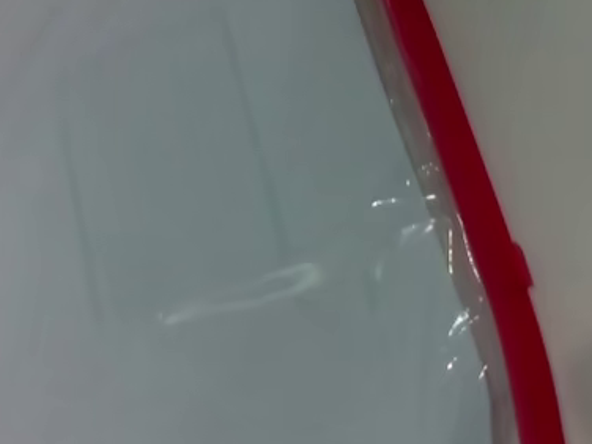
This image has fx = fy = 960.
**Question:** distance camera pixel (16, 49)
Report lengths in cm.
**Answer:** approximately 34.2 cm

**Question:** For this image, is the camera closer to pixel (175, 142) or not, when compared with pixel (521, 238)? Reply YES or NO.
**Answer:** NO

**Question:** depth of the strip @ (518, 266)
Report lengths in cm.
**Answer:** approximately 24.9 cm

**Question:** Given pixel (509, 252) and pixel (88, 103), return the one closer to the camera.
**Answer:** pixel (509, 252)

